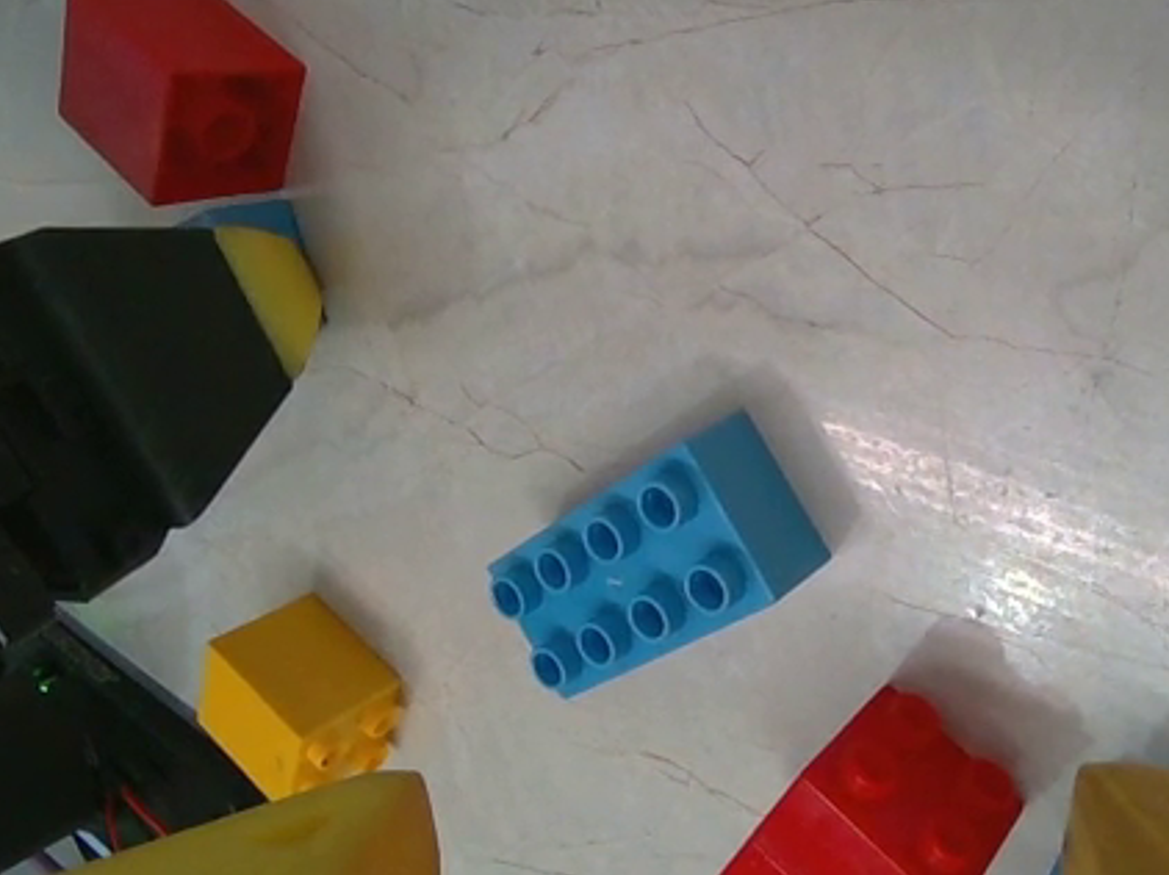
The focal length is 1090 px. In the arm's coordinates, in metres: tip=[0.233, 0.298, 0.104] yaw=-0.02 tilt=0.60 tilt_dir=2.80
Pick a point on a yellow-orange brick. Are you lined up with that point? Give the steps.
Yellow-orange brick: pixel (303, 704)
Going straight down, the gripper lands at: (1073, 503)
Offset right in the picture ≈ -0.178 m
Offset up in the picture ≈ -0.082 m
Picture right, in the arm's axes = (cos(yaw), sin(yaw)) = (cos(-0.02), sin(-0.02)) = (1.000, -0.020)
Picture up, in the arm's axes = (-sin(yaw), cos(yaw)) = (0.020, 1.000)
Move = offset right × picture right + offset up × picture up = -0.178 × (1.000, -0.020) + (-0.082) × (0.020, 1.000) = (-0.180, -0.078) m
Target = tip + move = (0.233, 0.298) + (-0.180, -0.078) = (0.053, 0.220) m
Length of the move = √((-0.180)² + (-0.078)²) = 0.196 m
Lined up (within 0.02 m)? 0.196 ≥ 0.02, so no
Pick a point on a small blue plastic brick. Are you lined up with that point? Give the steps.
Small blue plastic brick: pixel (702, 538)
Going straight down, the gripper lands at: (1073, 503)
Offset right in the picture ≈ -0.057 m
Offset up in the picture ≈ -0.011 m
Picture right, in the arm's axes = (cos(yaw), sin(yaw)) = (cos(-0.02), sin(-0.02)) = (1.000, -0.020)
Picture up, in the arm's axes = (-sin(yaw), cos(yaw)) = (0.020, 1.000)
Move = offset right × picture right + offset up × picture up = -0.057 × (1.000, -0.020) + (-0.011) × (0.020, 1.000) = (-0.057, -0.010) m
Target = tip + move = (0.233, 0.298) + (-0.057, -0.010) = (0.176, 0.288) m
Length of the move = √((-0.057)² + (-0.010)²) = 0.058 m
Lined up (within 0.02 m)? 0.058 ≥ 0.02, so no
